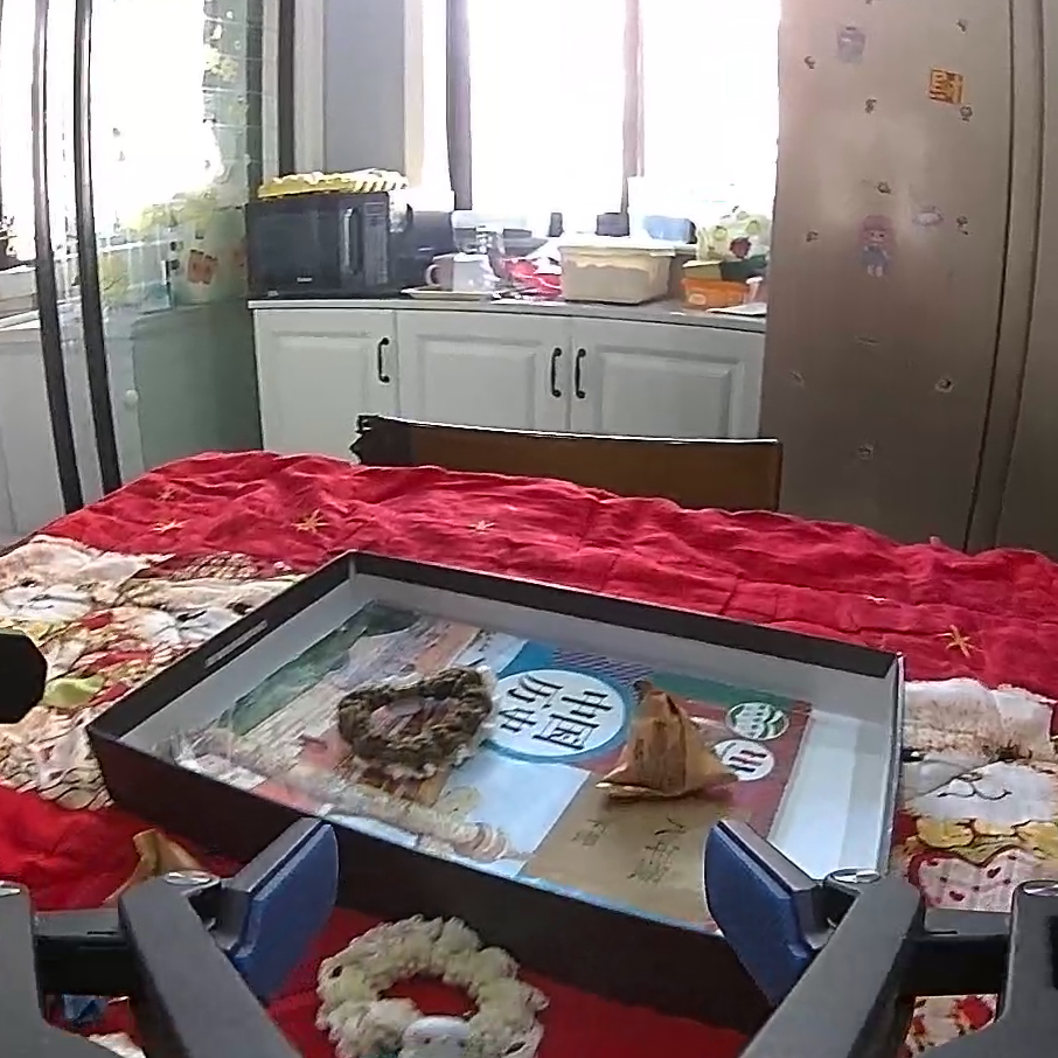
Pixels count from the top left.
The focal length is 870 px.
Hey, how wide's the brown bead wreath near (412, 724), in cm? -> 6.5cm
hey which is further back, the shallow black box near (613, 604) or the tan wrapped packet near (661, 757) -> the shallow black box
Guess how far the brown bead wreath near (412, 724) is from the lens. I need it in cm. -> 38.2cm
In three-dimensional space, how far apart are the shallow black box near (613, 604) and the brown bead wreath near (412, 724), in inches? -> 5.2in
